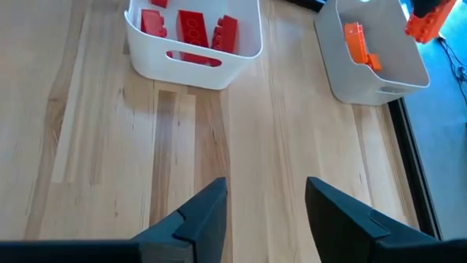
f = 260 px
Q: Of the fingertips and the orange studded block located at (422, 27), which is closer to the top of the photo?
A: The orange studded block located at (422, 27) is nearer the top of the photo than the fingertips.
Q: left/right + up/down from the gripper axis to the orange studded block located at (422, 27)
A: It's 7.7 inches to the right and 3.1 inches up.
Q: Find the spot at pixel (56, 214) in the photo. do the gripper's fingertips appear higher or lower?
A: The gripper's fingertips are higher in the photo.
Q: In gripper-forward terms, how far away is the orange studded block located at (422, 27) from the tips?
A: Something like 8.9 inches.
